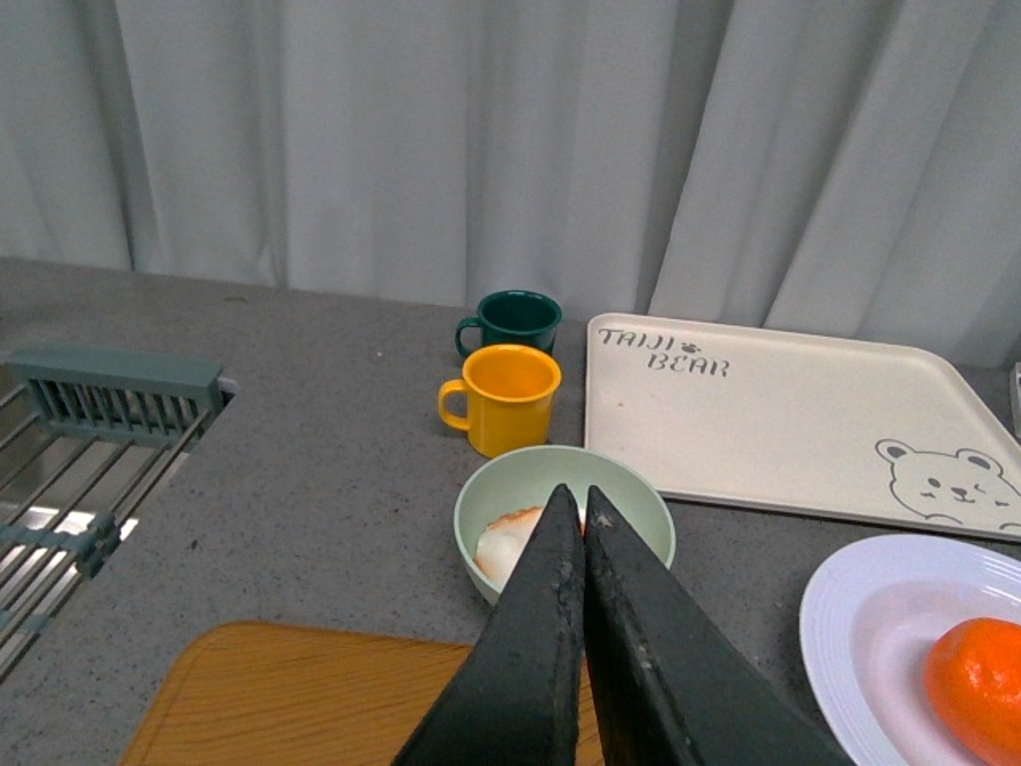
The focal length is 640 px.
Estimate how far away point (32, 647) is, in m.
0.379
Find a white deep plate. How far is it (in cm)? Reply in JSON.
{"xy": [887, 594], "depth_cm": 40.3}
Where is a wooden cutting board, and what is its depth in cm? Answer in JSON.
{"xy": [260, 693], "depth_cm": 33.7}
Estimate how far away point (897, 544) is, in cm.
42.6
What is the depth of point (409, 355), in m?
0.642
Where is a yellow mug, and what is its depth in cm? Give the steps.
Position in the image: (508, 383)
Opposite edges: (483, 454), (510, 345)
Span in pixels = √((510 − 483)² + (454 − 345)²) = 112 px
Real span ≈ 9.2 cm
Depth = focal length × real span / span in pixels = 640 × 9.2 / 112 = 52.6 cm
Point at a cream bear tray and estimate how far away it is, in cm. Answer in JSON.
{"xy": [736, 415], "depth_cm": 58.7}
